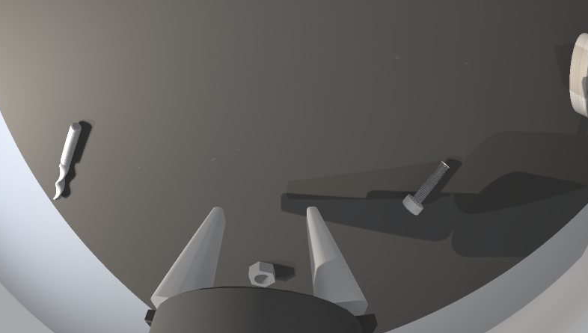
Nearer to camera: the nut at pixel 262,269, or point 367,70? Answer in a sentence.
Pretty sure it's point 367,70.
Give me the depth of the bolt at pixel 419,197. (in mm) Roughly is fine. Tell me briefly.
162 millimetres, roughly.
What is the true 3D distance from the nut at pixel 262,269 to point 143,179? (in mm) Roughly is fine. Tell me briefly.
~109 millimetres
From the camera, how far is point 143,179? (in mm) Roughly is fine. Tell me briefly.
Approximately 151 millimetres.
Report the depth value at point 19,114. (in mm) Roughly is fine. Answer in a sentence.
The depth is 115 millimetres.
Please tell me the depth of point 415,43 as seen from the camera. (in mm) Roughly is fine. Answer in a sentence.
The depth is 125 millimetres.
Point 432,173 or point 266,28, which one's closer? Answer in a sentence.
Point 266,28 is closest.
